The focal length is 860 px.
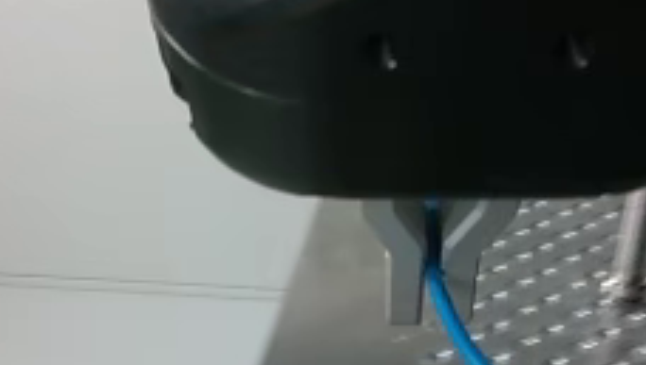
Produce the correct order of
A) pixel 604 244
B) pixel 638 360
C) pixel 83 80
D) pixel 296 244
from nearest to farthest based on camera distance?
pixel 638 360 < pixel 604 244 < pixel 83 80 < pixel 296 244

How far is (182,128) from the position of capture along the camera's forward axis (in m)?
1.39

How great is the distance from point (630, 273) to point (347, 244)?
0.12 m

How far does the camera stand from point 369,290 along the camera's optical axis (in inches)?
13.17

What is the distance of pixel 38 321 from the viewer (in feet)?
4.83

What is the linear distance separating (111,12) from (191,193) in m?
0.31

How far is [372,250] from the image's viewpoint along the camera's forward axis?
0.36 m

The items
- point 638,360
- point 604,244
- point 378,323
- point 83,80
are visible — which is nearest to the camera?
point 638,360

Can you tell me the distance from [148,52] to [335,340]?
1092 millimetres

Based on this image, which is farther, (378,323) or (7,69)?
(7,69)

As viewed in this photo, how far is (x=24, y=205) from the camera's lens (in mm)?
1498

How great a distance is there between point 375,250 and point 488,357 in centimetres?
8.4

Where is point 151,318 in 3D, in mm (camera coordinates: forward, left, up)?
(1473, 293, -233)

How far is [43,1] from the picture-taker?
1.32 meters

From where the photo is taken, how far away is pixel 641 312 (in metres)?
0.32

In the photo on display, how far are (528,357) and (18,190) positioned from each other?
1.33 meters

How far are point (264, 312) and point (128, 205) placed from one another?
0.29 metres

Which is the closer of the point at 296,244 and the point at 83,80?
the point at 83,80

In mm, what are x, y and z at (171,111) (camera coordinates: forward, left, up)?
(1375, 236, 109)

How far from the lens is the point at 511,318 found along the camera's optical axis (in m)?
0.31

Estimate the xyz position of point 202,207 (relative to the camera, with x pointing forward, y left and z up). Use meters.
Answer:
(1.453, 0.201, -0.043)

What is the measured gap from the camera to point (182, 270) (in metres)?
1.51
